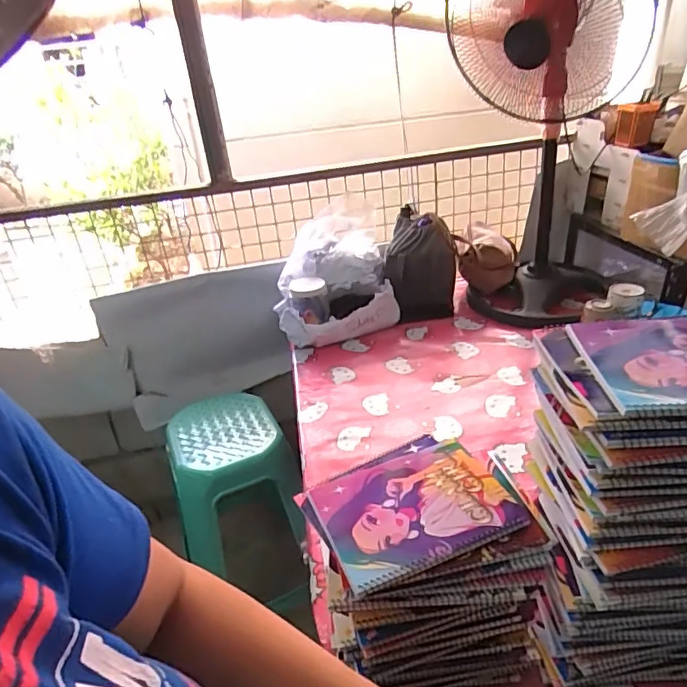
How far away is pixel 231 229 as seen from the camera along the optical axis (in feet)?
4.83

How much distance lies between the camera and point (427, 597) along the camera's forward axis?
1.708ft

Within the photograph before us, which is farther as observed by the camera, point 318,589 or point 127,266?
point 127,266

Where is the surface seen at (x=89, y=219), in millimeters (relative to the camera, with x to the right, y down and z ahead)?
(-677, -329, 1368)

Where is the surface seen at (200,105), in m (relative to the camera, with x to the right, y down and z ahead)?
(-0.349, -0.583, 1.256)

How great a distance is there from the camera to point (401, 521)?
54.7 cm

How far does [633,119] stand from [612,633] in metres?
1.30

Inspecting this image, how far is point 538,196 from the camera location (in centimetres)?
161.9

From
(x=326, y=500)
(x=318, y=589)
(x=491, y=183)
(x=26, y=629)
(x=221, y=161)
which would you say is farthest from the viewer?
(x=491, y=183)

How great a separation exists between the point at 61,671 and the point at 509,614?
487mm

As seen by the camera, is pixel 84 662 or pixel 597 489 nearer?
pixel 84 662

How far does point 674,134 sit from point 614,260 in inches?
21.62

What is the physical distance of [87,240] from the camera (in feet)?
4.56

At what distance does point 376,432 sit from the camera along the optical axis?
3.406 ft

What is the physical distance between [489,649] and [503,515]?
0.536 ft

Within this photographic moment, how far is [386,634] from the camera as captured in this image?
0.53 m

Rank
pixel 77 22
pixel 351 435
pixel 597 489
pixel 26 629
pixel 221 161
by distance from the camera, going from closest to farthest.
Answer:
pixel 26 629 < pixel 597 489 < pixel 351 435 < pixel 221 161 < pixel 77 22

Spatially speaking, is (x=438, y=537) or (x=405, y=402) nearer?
(x=438, y=537)

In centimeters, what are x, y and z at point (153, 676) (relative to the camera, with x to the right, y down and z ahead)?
(-9.4, 16.4, 25.3)

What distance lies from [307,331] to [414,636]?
0.85 meters

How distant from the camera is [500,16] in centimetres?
192.5

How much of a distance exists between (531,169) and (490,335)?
0.63 metres

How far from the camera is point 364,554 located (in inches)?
20.35
